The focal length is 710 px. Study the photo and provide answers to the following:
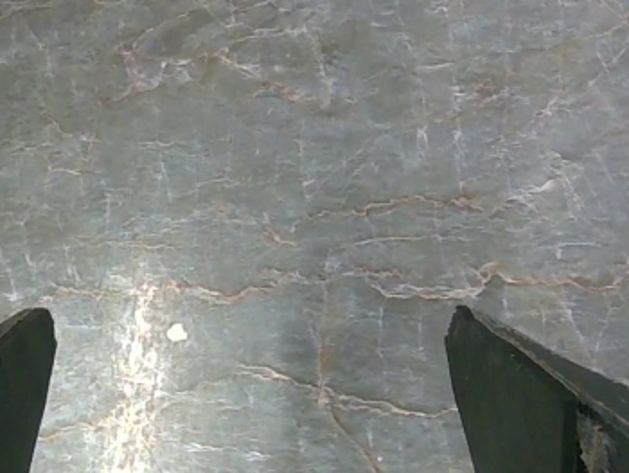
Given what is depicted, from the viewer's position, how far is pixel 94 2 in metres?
0.27

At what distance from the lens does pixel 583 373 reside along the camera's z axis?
11.0 centimetres

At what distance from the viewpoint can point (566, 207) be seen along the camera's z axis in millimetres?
244

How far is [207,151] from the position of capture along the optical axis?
0.26 m

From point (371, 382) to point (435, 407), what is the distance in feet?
0.07

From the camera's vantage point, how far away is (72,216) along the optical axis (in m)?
0.26

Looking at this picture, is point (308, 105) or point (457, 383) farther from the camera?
point (308, 105)

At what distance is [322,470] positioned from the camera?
0.24 meters

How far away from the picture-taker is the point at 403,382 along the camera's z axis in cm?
24.1

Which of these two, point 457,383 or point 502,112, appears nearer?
point 457,383

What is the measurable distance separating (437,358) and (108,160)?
0.14 metres

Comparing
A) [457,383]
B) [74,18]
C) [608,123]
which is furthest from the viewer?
[74,18]

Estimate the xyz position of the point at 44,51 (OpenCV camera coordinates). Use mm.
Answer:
(-107, -73, 270)

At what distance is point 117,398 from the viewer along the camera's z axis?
249mm

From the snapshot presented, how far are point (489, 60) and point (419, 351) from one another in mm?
105

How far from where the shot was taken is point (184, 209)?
25.6 centimetres

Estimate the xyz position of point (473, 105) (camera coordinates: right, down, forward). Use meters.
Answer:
(0.055, -0.046, 0.251)

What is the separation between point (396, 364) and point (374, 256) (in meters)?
0.04

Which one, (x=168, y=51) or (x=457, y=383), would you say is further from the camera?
(x=168, y=51)

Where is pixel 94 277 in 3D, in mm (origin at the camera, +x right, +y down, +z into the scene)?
(-82, 15, 256)

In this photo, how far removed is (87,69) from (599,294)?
7.97 inches

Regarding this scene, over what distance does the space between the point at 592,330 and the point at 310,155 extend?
0.366 feet

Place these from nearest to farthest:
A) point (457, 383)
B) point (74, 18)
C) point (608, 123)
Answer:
point (457, 383) → point (608, 123) → point (74, 18)
